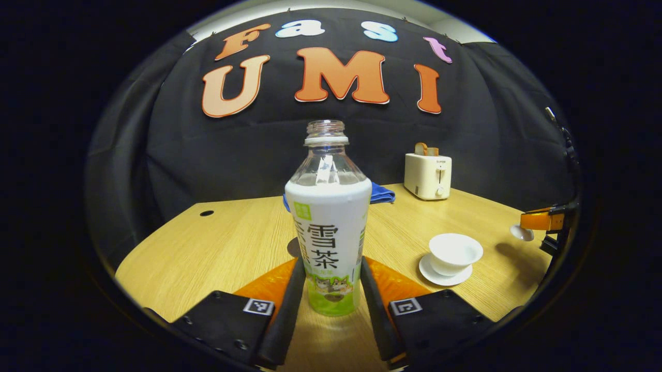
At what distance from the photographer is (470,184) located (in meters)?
0.76

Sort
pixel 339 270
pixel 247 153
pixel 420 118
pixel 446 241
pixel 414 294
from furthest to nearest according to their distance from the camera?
pixel 420 118 > pixel 247 153 > pixel 446 241 > pixel 339 270 > pixel 414 294

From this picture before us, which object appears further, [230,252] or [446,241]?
[230,252]

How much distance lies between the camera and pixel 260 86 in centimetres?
48.4

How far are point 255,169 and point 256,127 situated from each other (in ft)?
0.62

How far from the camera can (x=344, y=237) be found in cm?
10.1

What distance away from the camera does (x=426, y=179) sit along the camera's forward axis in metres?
0.52

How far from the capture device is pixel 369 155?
0.68m

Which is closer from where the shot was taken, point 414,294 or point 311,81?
point 414,294

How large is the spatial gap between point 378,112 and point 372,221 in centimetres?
51.5

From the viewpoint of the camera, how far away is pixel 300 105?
1.799 ft

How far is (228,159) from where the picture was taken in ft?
1.83

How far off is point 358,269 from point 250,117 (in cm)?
65.4

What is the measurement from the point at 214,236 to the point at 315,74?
711 mm

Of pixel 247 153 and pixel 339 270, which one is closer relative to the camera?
pixel 339 270

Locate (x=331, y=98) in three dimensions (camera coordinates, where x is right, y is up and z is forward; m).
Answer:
(-0.003, 0.402, 0.559)

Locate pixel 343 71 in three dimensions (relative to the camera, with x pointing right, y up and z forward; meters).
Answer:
(0.046, 0.548, 0.509)

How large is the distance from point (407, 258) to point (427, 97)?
2.748 ft

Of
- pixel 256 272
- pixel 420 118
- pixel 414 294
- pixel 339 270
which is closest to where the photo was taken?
pixel 414 294

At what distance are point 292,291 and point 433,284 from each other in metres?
0.20

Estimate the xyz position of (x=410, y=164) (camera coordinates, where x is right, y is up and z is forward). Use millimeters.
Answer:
(334, 120, 641)

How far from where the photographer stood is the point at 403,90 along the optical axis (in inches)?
22.99

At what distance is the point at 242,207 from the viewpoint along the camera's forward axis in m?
0.54
